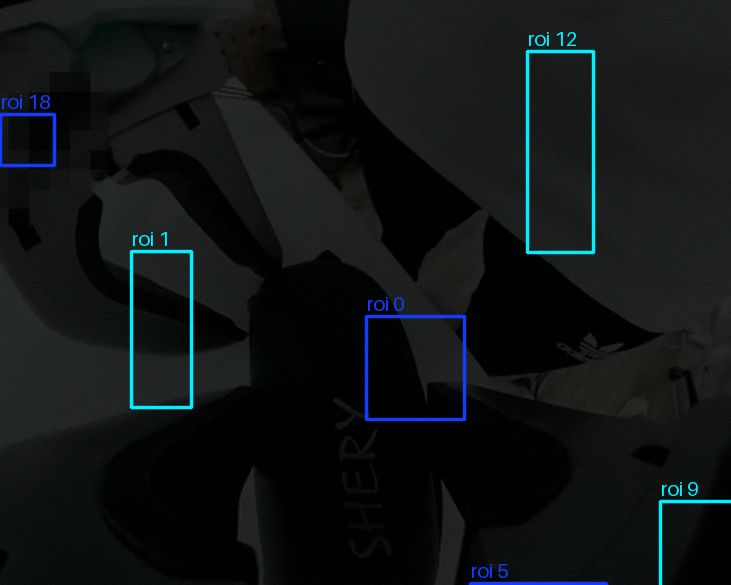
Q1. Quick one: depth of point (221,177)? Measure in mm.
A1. 91 millimetres or so.

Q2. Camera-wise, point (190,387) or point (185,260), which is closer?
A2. That would be point (190,387).

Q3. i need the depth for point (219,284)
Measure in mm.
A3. Estimated at 151 millimetres.

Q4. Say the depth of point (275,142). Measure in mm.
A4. 192 millimetres or so.

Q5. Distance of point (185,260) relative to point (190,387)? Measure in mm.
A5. Best guess: 87 millimetres.

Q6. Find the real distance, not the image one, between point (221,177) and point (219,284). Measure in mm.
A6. roughly 82 millimetres

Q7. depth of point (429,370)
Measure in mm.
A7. Around 137 millimetres.

